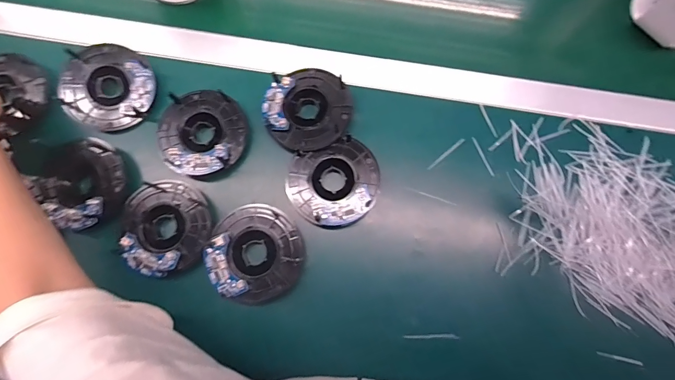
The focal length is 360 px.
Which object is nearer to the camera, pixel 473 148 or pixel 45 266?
pixel 45 266

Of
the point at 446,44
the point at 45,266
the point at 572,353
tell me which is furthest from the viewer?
the point at 446,44

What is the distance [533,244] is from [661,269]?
0.141 meters

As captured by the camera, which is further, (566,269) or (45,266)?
(566,269)

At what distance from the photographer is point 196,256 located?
38.4 centimetres

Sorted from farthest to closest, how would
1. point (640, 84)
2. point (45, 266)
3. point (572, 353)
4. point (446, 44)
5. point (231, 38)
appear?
1. point (446, 44)
2. point (640, 84)
3. point (231, 38)
4. point (572, 353)
5. point (45, 266)

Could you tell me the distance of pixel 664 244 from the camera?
40.8 cm

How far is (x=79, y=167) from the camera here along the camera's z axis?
15.83 inches

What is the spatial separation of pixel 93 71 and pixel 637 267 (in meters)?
0.662

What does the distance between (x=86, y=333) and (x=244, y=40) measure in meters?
0.365

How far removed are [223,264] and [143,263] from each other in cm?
8.4

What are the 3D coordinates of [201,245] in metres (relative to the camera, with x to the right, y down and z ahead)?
(-0.146, 0.059, 0.386)

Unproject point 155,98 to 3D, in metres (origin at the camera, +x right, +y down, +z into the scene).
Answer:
(-0.220, -0.111, 0.430)

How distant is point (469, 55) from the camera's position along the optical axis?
45.41 inches

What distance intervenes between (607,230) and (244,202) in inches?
16.31

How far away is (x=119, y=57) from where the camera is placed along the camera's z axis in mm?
424

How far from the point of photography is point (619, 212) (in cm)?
41.0

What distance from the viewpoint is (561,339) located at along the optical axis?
1.263 feet

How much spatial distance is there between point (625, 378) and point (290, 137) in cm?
43.8

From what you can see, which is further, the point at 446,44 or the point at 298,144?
the point at 446,44

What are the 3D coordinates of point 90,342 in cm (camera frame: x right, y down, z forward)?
(-15.4, 9.4, 22.4)

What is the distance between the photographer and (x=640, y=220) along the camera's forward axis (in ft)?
1.345

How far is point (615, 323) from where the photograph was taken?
395 millimetres
